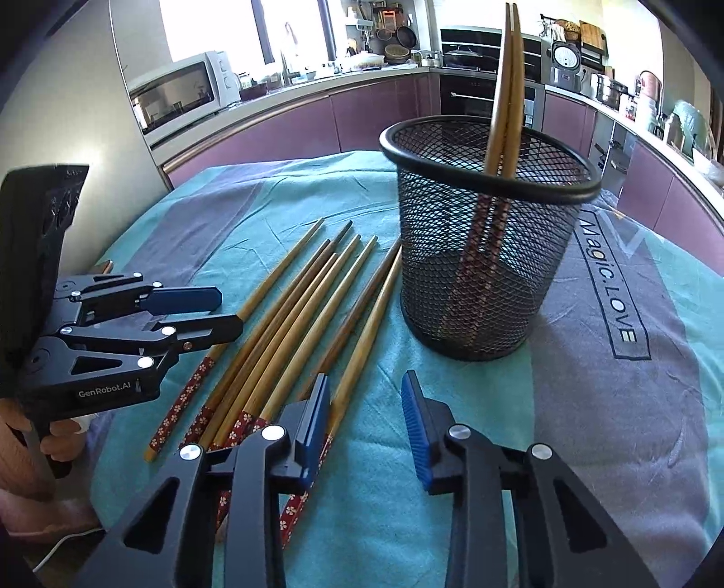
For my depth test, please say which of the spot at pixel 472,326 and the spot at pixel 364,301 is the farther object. the spot at pixel 364,301
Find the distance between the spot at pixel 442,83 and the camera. 148.4 centimetres
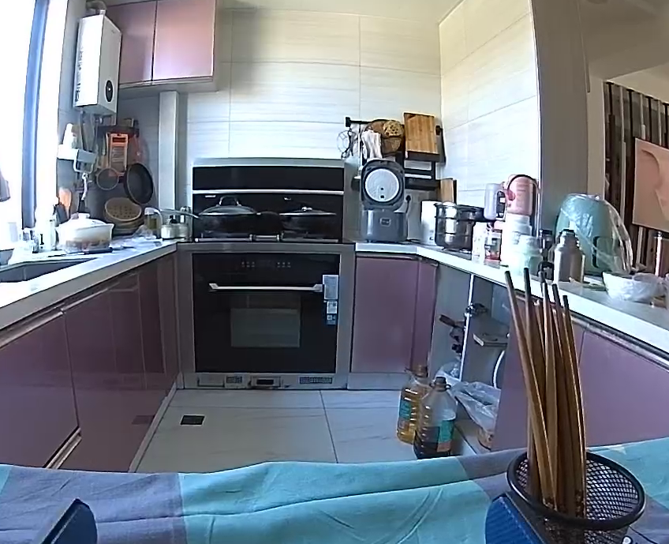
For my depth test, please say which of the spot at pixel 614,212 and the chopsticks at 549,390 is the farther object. the spot at pixel 614,212
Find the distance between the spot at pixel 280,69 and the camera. 273.6 centimetres
